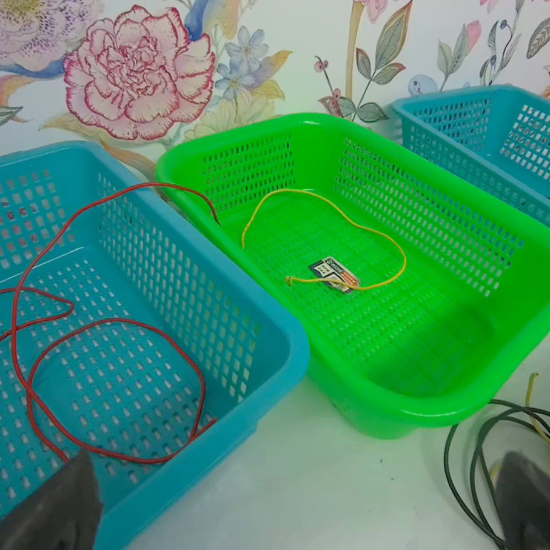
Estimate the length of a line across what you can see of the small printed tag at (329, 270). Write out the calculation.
True size ≈ 5.1 cm
Opposite edges: (317, 261), (353, 289)
Apparent size = √((353 - 317)² + (289 - 261)²) = 46 px
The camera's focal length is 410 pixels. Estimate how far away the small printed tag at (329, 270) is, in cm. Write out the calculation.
Depth = focal length × true size / apparent size = 410 × 5.1 / 46 = 45.5 cm
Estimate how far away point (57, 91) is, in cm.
41.4
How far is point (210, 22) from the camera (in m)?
0.435
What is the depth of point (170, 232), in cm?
33.0
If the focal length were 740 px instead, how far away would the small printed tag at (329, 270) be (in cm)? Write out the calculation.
Depth = focal length × true size / apparent size = 740 × 5.1 / 46 = 82.0 cm
